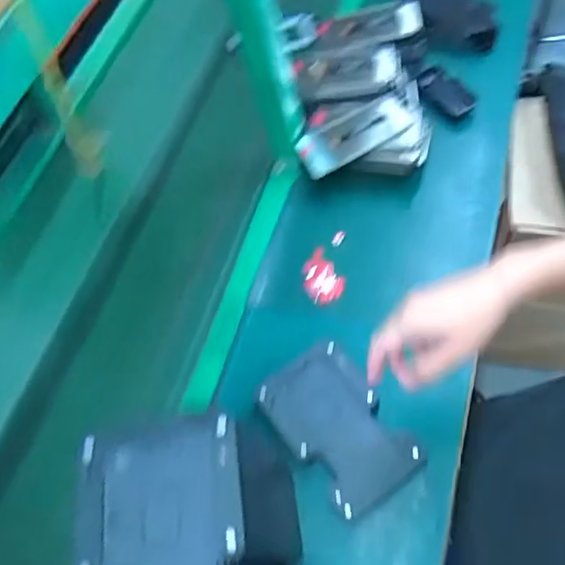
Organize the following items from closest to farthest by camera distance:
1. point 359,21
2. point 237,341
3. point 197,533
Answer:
point 197,533
point 237,341
point 359,21

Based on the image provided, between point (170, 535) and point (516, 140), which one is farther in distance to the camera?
point (516, 140)

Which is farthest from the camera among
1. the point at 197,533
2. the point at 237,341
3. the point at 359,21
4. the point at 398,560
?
the point at 359,21

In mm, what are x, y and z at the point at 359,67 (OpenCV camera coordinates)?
(119, -320, 821)

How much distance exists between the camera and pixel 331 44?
86.9 centimetres

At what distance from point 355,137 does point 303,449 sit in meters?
0.429

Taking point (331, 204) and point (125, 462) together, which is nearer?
point (125, 462)

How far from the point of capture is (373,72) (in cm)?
81.5

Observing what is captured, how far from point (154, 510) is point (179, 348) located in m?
0.521

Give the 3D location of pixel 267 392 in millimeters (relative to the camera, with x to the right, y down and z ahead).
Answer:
(-10, 129, 675)

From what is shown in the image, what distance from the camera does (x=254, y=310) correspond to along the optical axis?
0.774m

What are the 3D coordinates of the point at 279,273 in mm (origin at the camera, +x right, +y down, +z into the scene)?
(3, -12, 786)

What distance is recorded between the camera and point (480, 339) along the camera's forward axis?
43.1 centimetres

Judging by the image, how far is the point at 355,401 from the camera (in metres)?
0.658

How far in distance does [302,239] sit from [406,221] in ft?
0.488

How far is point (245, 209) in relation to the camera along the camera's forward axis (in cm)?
94.4

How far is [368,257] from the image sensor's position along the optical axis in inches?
29.94

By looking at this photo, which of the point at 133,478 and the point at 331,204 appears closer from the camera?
the point at 133,478

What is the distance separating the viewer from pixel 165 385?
904 millimetres

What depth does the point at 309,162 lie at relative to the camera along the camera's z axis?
80.9cm

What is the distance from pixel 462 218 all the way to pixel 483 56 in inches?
12.94

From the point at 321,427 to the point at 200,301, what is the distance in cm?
36.6

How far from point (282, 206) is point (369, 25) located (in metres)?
0.332
